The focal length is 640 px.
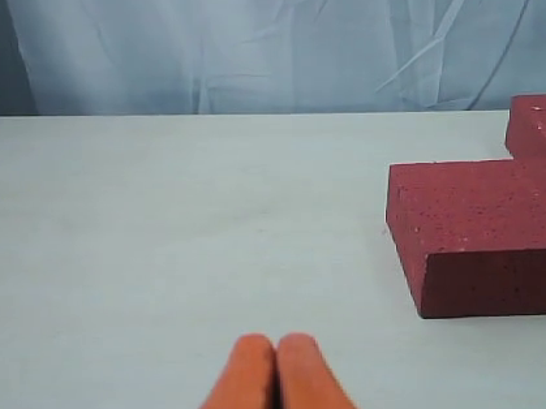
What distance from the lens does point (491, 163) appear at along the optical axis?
0.474 meters

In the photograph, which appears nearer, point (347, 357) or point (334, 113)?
point (347, 357)

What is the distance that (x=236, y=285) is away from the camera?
1.420ft

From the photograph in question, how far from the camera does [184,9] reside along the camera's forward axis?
0.666 meters

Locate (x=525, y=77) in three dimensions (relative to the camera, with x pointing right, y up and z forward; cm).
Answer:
(27.2, 13.6, 69.9)

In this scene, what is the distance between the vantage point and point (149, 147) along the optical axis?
627mm

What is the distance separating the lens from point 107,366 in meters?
0.370

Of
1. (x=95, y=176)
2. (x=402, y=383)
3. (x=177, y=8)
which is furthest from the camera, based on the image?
(x=177, y=8)

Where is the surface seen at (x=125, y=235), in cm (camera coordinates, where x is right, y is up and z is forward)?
(-11.3, -2.4, 49.1)

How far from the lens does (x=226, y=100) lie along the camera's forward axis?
717mm

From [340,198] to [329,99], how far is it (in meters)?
0.214

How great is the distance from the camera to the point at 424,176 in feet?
1.503

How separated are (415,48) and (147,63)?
0.286 meters

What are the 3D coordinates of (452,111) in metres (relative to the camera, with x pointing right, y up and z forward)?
(0.200, 0.104, 0.719)

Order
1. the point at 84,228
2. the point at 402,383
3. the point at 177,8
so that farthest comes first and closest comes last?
1. the point at 177,8
2. the point at 84,228
3. the point at 402,383

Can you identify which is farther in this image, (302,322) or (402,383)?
(302,322)

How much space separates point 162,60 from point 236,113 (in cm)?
9.9

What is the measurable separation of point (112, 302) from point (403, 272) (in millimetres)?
197

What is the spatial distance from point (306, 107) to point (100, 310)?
383 mm

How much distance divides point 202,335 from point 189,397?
0.163 ft

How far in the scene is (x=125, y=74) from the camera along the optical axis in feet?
2.312

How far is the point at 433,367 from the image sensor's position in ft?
1.198

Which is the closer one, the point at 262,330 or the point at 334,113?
the point at 262,330
